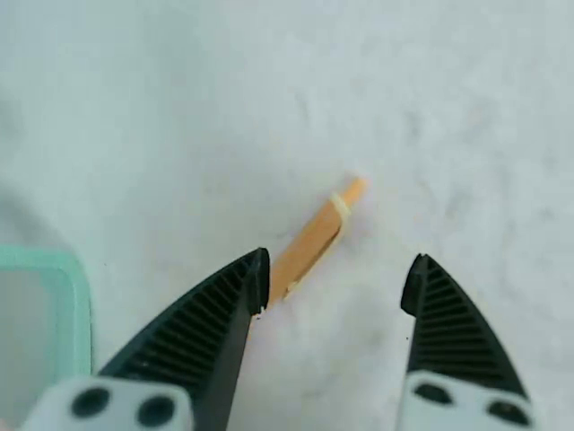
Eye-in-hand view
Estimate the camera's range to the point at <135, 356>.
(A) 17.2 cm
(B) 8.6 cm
B
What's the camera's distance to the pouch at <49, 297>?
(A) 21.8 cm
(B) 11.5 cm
A
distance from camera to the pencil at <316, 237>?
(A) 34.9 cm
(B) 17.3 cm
B
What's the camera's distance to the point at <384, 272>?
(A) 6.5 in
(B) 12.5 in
A
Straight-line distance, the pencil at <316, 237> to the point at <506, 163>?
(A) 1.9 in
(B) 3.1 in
B
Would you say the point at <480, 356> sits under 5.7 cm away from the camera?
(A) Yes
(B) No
B
